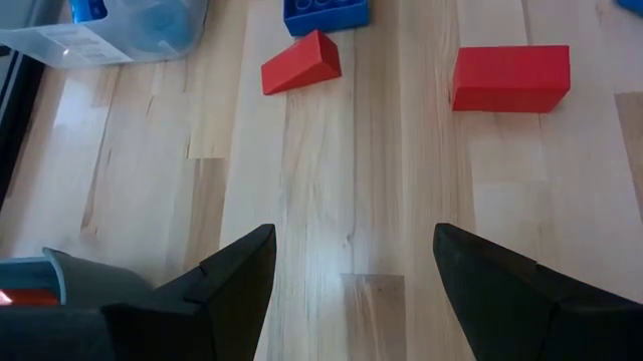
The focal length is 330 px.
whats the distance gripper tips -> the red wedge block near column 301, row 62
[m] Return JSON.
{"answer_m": 0.174}
